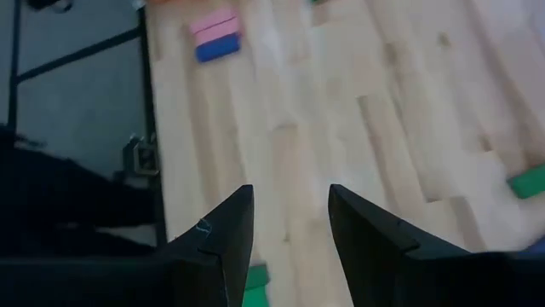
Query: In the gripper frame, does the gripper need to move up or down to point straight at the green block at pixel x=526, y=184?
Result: It's down.
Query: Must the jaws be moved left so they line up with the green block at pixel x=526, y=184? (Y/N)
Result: N
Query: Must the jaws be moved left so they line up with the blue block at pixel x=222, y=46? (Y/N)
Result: Y
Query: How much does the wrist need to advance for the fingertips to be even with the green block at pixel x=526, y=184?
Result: Estimated 0.169 meters.
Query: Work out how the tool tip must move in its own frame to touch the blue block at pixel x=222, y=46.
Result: The gripper should go 0.089 meters left, 0.058 meters up and 0.378 meters forward.
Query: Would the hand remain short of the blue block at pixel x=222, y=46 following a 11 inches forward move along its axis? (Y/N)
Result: Y
